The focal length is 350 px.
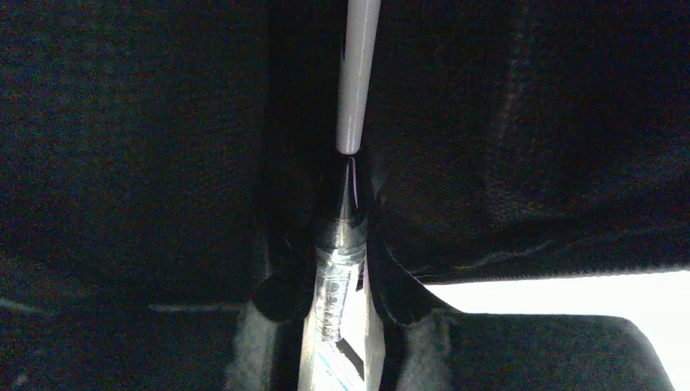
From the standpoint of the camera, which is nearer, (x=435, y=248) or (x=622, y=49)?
(x=622, y=49)

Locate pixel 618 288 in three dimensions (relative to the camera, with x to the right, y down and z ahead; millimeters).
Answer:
(91, 31, 116)

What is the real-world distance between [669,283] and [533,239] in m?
0.04

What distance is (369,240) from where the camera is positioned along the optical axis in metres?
0.10

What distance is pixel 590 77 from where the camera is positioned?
0.09 metres

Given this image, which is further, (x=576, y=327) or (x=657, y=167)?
(x=657, y=167)

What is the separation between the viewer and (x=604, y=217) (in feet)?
0.34

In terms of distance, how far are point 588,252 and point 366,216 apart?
0.238 feet

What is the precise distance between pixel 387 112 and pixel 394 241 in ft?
0.17

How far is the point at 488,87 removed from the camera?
0.09 metres

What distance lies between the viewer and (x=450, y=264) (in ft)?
0.44

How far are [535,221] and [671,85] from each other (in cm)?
4.9

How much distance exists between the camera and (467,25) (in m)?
0.09

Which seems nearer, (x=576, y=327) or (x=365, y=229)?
(x=576, y=327)

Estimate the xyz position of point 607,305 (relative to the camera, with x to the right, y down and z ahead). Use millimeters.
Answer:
(91, 38, 122)

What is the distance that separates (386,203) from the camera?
0.412 ft

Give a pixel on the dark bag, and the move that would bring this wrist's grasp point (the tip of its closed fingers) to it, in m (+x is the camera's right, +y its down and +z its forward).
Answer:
[529,122], offset (0.052, -0.037, -0.053)

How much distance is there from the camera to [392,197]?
124 mm
